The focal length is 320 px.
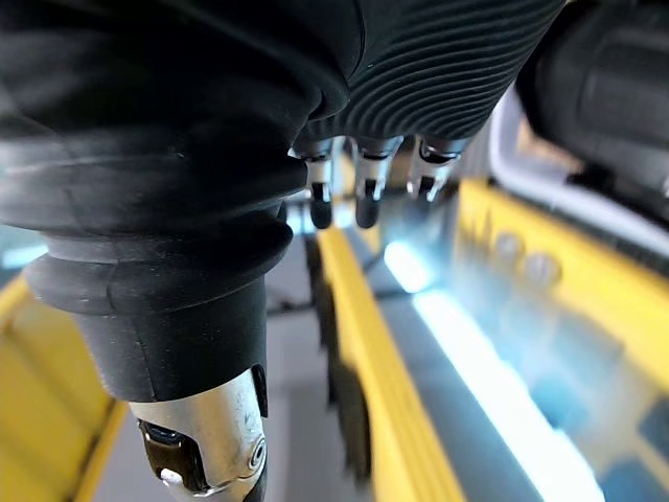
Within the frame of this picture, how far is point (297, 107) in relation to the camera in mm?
65

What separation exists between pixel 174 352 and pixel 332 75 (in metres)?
0.069

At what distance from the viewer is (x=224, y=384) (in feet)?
0.278

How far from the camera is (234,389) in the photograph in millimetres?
88

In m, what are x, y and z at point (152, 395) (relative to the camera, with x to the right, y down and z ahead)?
(-0.042, 0.032, 0.077)

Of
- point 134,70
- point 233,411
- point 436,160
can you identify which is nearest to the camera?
point 134,70

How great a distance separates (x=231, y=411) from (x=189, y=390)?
0.052 feet

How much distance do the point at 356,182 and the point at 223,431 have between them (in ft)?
0.416

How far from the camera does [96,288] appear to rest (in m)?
0.060

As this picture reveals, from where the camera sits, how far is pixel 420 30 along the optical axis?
6.6cm

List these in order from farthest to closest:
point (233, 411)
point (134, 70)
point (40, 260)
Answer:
point (233, 411)
point (40, 260)
point (134, 70)

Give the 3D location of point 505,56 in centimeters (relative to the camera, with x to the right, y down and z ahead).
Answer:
(4.4, -5.1, 7.8)

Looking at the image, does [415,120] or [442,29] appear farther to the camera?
[415,120]

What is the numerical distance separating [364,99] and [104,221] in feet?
0.225

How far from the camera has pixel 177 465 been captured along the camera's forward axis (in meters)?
0.087

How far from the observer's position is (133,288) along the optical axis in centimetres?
6.0

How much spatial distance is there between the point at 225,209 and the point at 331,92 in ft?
0.113

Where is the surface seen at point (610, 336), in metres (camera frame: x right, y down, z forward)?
(0.531, 0.134, 0.592)

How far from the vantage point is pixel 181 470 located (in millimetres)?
88

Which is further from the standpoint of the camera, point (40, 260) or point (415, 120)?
point (415, 120)

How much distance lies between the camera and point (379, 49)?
0.067m

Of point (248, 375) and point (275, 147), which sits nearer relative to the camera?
point (275, 147)
